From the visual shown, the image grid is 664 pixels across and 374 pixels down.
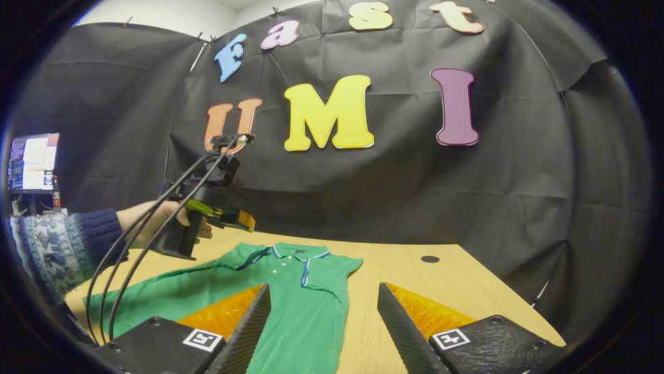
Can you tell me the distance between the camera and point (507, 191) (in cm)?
54.0

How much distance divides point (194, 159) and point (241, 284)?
0.803m

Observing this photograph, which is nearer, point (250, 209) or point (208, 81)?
point (250, 209)

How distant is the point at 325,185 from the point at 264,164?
269 mm

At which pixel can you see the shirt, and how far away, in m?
(301, 322), 0.285 m

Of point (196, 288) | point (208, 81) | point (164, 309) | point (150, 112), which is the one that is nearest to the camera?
point (164, 309)

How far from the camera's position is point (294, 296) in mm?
366

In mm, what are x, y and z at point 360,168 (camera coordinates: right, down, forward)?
(94, -69, 717)

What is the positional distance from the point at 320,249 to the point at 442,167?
48.1 cm

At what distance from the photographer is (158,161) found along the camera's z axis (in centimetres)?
85.7

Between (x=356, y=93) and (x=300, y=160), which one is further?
(x=300, y=160)

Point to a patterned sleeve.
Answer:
(50, 247)

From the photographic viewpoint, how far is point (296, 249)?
2.016ft

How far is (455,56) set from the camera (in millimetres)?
560

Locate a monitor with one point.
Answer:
(32, 162)

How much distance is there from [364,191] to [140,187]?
1061 mm

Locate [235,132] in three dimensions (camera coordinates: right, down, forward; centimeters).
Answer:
(-42.0, -27.5, 86.6)

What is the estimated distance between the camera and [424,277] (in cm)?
44.2

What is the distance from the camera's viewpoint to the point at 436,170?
2.127 feet

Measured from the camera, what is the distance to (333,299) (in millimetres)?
361
